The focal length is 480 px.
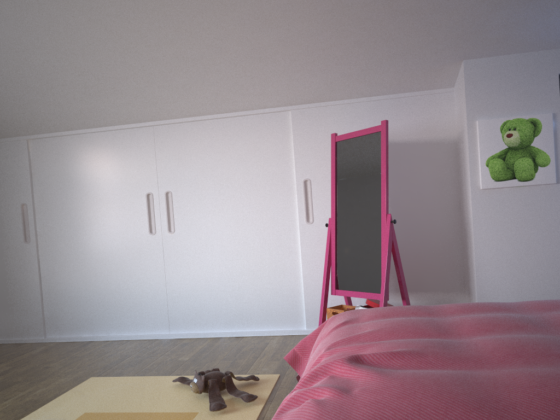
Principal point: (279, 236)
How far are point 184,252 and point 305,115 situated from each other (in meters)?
1.45

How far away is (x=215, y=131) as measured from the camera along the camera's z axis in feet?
12.6

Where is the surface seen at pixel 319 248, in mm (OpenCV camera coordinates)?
(304, 87, 3708)

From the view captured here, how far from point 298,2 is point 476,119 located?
140cm

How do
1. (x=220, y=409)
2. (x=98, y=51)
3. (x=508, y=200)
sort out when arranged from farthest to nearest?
1. (x=508, y=200)
2. (x=98, y=51)
3. (x=220, y=409)

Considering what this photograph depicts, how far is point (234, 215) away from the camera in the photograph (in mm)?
3832

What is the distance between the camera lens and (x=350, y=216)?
329 centimetres

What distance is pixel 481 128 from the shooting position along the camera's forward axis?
122 inches

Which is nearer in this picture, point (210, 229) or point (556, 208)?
point (556, 208)

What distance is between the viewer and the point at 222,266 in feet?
12.7

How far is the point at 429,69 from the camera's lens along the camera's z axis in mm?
3225

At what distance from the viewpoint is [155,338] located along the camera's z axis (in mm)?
3959

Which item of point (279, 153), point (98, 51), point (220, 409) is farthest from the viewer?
point (279, 153)

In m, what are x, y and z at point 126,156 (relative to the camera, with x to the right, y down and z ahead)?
(-1.26, -0.65, 3.97)

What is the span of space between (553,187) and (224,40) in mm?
2232

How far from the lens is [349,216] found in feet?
10.8

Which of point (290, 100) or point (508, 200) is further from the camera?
point (290, 100)

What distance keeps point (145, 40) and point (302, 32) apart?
0.91m

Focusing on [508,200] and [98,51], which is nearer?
[98,51]

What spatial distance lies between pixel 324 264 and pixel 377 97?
1299mm

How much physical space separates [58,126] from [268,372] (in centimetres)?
262

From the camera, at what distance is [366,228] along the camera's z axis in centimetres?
318

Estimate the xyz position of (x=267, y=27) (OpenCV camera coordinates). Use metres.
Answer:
(-0.07, -1.18, 2.72)
